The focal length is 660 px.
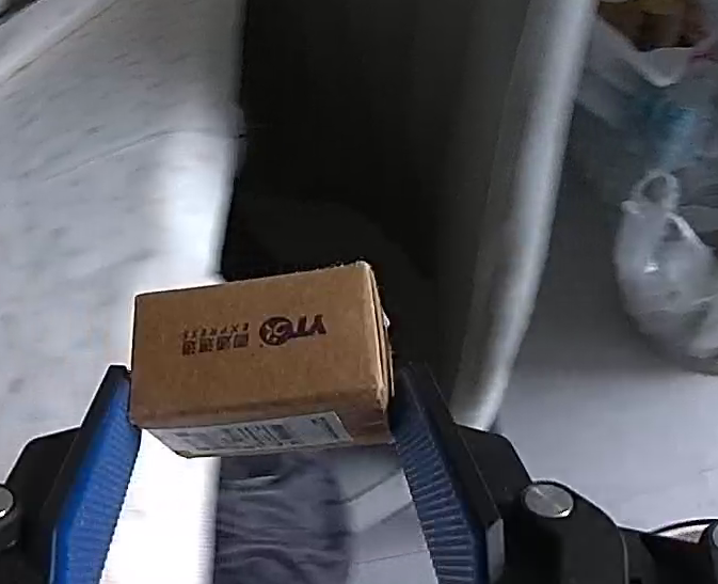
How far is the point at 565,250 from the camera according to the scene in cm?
112.4

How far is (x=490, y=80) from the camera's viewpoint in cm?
31.2

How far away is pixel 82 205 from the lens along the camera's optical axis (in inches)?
11.79

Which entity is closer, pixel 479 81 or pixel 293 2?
pixel 479 81

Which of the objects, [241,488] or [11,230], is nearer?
[11,230]

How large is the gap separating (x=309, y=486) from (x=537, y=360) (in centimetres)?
70.6

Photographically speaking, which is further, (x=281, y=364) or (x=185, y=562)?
(x=185, y=562)

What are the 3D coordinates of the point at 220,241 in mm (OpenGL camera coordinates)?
(-66, 24, -309)

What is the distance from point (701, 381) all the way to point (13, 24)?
1004mm

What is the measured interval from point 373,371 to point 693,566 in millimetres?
59

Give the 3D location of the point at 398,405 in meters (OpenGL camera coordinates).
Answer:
(0.007, -0.020, -0.113)

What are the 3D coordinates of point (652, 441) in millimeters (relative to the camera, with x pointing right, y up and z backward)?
(434, -227, -884)

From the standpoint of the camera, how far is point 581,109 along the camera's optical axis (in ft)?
3.670

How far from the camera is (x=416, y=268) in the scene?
600 mm

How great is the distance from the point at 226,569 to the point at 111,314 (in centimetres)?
13.2

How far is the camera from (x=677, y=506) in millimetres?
815

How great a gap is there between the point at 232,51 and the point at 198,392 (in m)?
0.345

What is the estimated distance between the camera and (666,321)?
920 mm

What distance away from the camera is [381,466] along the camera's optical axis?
49.5 cm

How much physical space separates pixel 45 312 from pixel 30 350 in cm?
2.0

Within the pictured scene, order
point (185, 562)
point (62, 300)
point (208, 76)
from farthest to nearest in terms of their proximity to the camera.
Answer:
1. point (208, 76)
2. point (62, 300)
3. point (185, 562)

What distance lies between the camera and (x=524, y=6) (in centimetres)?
27.1

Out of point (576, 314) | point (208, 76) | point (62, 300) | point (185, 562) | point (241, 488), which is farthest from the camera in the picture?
point (576, 314)
